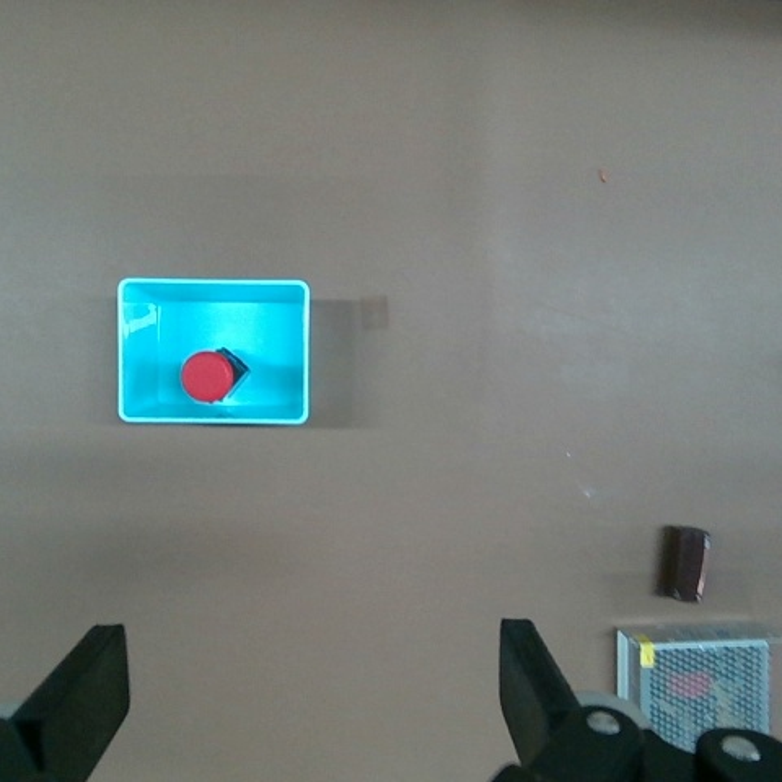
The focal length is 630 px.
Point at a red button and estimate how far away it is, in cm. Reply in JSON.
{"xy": [209, 375], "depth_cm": 46.8}
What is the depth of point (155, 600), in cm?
55.5
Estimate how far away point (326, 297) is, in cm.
54.6
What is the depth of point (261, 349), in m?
0.547
